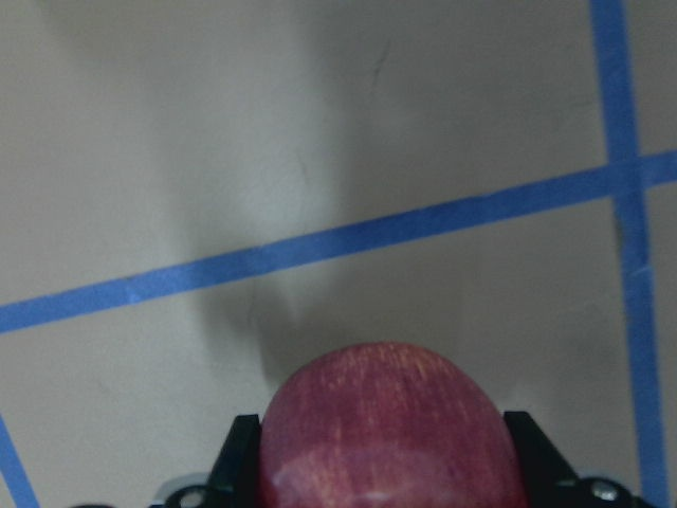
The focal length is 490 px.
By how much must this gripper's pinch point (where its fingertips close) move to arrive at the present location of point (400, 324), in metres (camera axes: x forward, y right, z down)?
(0.007, 0.008, -0.034)

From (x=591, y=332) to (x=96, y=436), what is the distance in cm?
18.1

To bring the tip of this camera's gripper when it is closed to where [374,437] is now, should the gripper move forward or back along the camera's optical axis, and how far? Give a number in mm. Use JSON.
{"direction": "back", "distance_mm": 42}

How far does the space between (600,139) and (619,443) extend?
0.355 feet

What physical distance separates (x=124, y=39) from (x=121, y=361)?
10.7 centimetres

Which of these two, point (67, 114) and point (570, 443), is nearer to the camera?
point (67, 114)

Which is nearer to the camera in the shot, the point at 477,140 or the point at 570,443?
the point at 477,140

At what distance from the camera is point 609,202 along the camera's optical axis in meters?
0.16

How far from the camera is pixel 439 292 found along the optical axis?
16.5 cm

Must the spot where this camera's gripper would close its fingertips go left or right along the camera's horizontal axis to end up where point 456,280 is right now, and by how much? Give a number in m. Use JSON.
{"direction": "right", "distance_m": 0.026}

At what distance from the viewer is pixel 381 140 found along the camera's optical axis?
0.15 m

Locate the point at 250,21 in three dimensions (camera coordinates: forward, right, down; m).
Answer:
(0.147, -0.027, -0.070)

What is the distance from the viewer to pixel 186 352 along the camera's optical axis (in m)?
0.17

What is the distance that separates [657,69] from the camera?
14.6 cm

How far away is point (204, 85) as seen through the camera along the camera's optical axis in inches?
5.97

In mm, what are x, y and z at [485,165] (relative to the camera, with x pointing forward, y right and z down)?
(154, 45, -28)

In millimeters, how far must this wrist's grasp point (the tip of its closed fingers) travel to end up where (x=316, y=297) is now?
48

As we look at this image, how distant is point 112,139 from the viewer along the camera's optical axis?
0.16 meters

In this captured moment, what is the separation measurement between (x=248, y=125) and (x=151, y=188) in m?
0.04

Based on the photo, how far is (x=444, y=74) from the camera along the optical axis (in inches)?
5.84

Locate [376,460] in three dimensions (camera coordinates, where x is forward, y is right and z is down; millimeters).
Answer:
(115, 8, 48)

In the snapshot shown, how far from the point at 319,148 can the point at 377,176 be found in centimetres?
2.0

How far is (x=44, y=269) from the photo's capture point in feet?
0.55

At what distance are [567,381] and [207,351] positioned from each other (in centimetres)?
12.6
